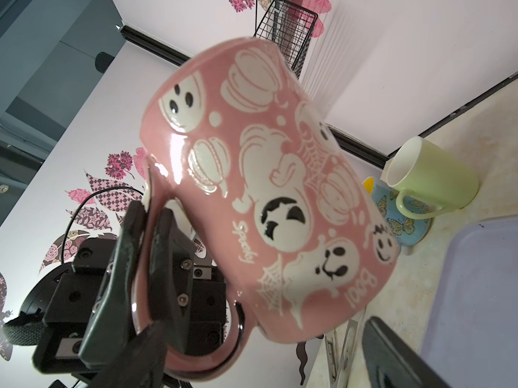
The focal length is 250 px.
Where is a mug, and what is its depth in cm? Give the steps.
Location: (245, 154)
Edges: (185, 63), (295, 342)
Span in pixels = √((295 - 185)² + (342 - 63)²) = 300 px
True span ≈ 11.1 cm
Distance = focal length · true span / span in pixels = 250 · 11.1 / 300 = 9.2 cm
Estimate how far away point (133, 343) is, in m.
0.081
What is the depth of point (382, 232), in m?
0.100
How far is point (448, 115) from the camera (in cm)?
55.8
